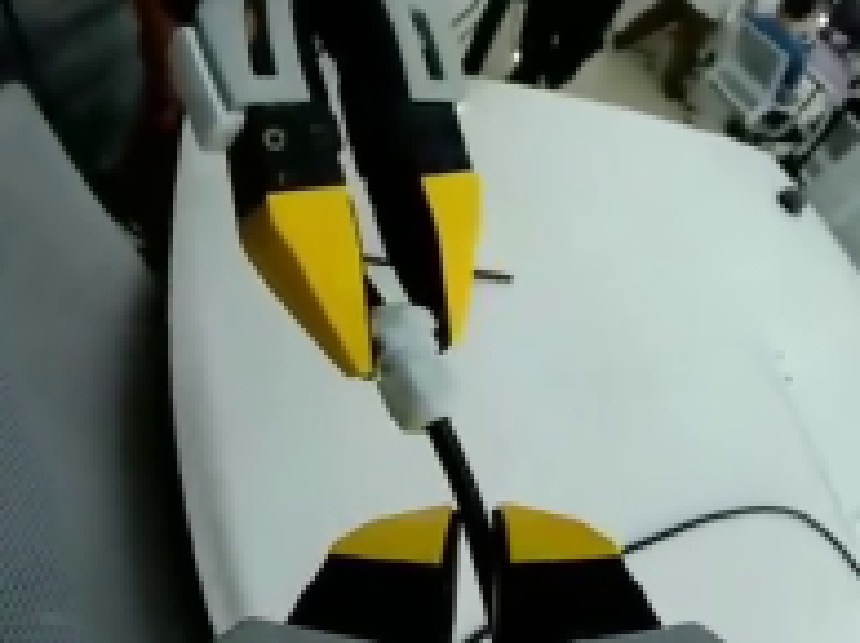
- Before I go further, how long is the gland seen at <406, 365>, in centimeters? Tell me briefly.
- I'd say 3.3 cm.
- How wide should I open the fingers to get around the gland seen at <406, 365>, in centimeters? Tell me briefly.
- I'd say 1.8 cm.
